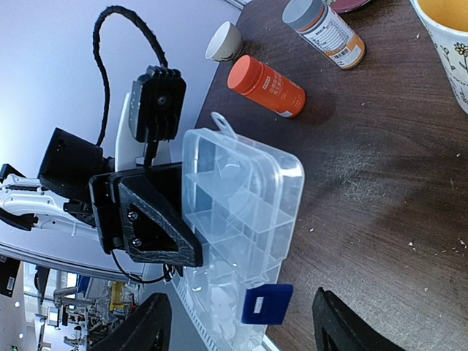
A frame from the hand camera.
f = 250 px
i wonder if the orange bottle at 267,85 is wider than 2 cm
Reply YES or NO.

YES

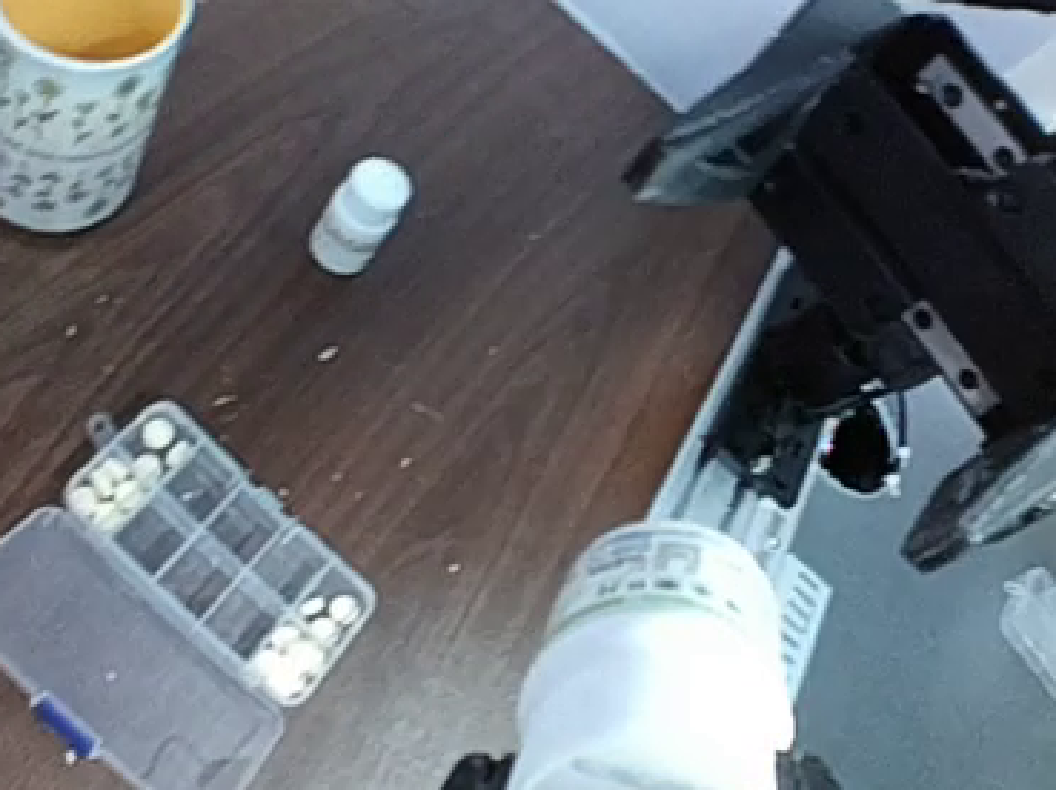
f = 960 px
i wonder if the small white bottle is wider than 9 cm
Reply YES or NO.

NO

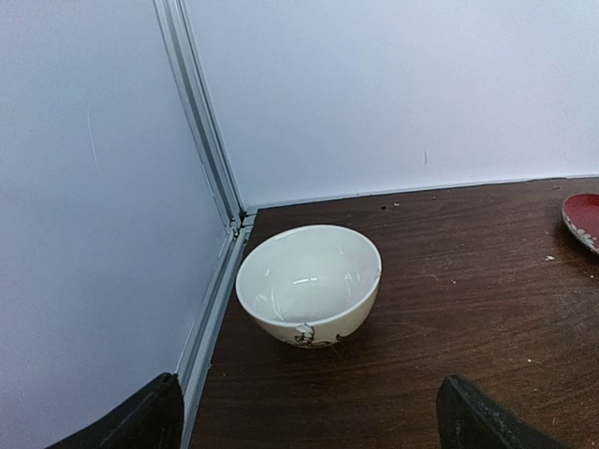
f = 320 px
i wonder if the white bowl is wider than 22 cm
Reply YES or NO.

NO

